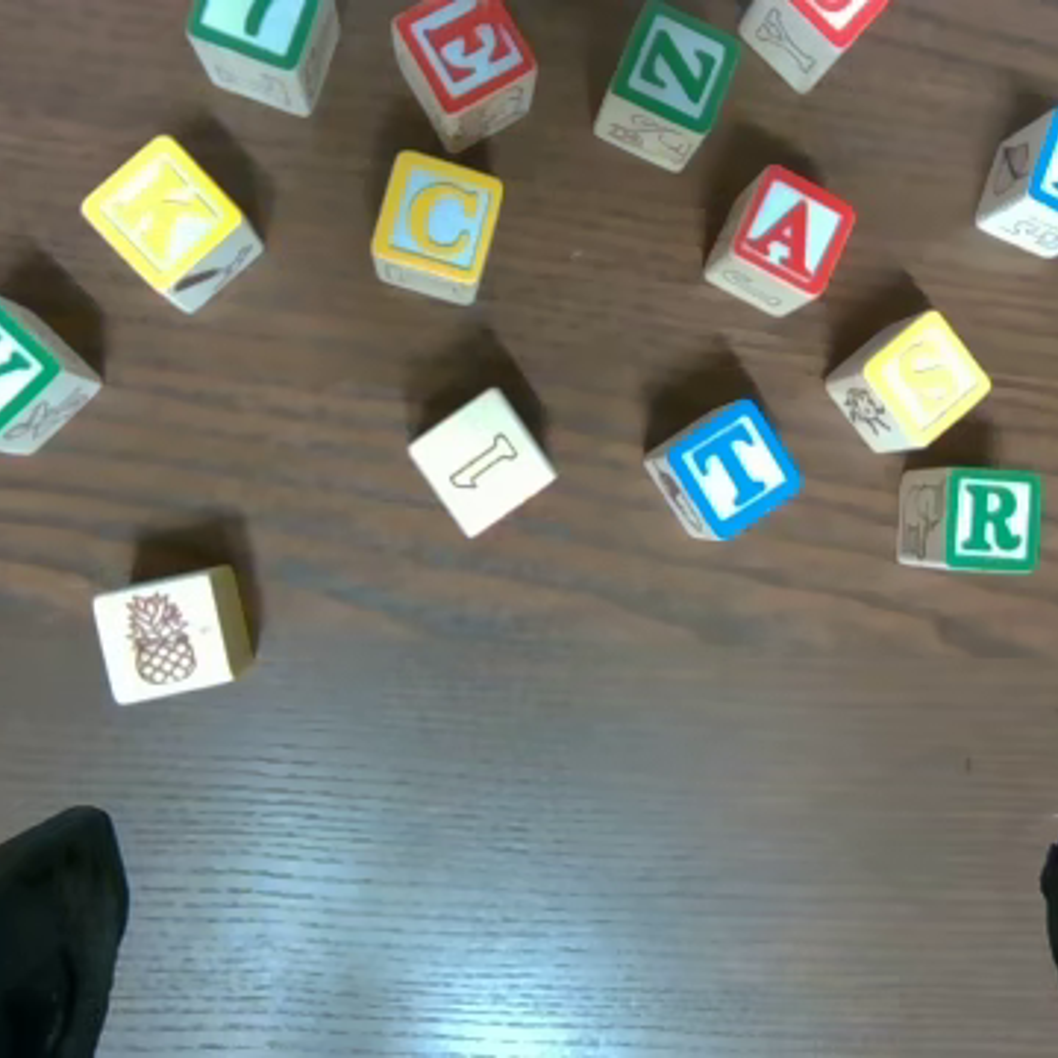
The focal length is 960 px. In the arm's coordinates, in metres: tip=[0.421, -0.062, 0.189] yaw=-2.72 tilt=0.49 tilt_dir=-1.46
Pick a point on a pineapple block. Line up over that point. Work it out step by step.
Pineapple block: at (174, 633)
Where the gripper would land: (466, 647)
Error right in the image: about -0.078 m
Error up in the image: about 0.007 m
Image right, in the arm's axes = (cos(yaw), sin(yaw)) = (cos(-2.72), sin(-2.72)) = (-0.912, -0.409)
Image up, in the arm's axes = (-sin(yaw), cos(yaw)) = (0.409, -0.912)
Move = error right * image right + error up * image up = -0.078 * (-0.912, -0.409) + 0.007 * (0.409, -0.912) = (0.074, 0.026) m
New position = tip + move = (0.421, -0.062) + (0.074, 0.026) = (0.495, -0.036) m
Distance to move = sqrt(0.074^2 + 0.026^2) = 0.078 m
Lined up before the move (within 0.02 m)? 0.078 >= 0.02, so no
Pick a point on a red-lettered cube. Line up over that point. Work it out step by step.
Red-lettered cube: at (783, 239)
Where the gripper would land: (466, 647)
Error right in the image: about 0.085 m
Error up in the image: about 0.119 m
Image right, in the arm's axes = (cos(yaw), sin(yaw)) = (cos(-2.72), sin(-2.72)) = (-0.912, -0.409)
Image up, in the arm's axes = (-sin(yaw), cos(yaw)) = (0.409, -0.912)
Move = error right * image right + error up * image up = 0.085 * (-0.912, -0.409) + 0.119 * (0.409, -0.912) = (-0.029, -0.143) m
New position = tip + move = (0.421, -0.062) + (-0.029, -0.143) = (0.392, -0.205) m
Distance to move = sqrt((-0.029)^2 + (-0.143)^2) = 0.146 m
Lined up before the move (within 0.02 m)? 0.146 >= 0.02, so no
